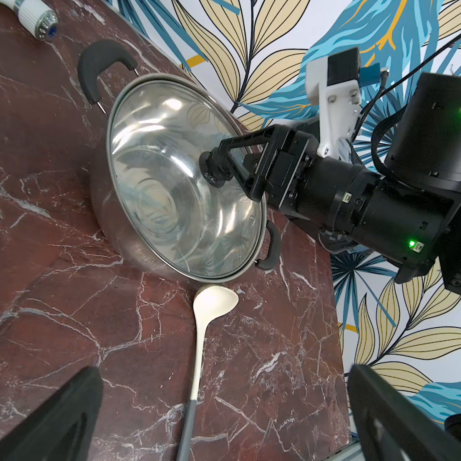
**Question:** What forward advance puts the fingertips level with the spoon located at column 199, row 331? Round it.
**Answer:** approx. 23 centimetres

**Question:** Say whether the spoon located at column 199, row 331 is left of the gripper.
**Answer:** yes

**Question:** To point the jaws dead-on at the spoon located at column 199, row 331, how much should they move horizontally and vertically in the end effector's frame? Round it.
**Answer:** 4 centimetres to the left, 23 centimetres down

